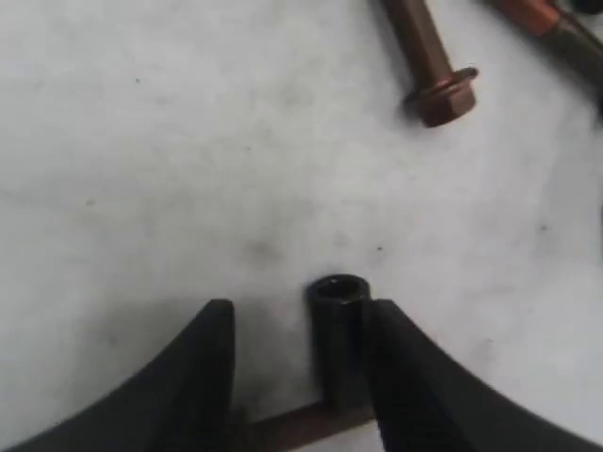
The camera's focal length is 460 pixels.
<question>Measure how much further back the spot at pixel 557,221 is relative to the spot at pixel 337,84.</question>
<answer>3.3 cm</answer>
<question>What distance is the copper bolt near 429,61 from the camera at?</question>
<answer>11.7 cm</answer>
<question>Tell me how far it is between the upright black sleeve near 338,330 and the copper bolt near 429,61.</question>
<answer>7.2 cm</answer>
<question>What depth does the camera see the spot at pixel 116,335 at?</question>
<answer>11.9 cm</answer>
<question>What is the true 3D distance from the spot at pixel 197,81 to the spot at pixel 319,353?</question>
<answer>7.9 cm</answer>
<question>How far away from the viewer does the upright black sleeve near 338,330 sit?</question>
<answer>11.9 cm</answer>
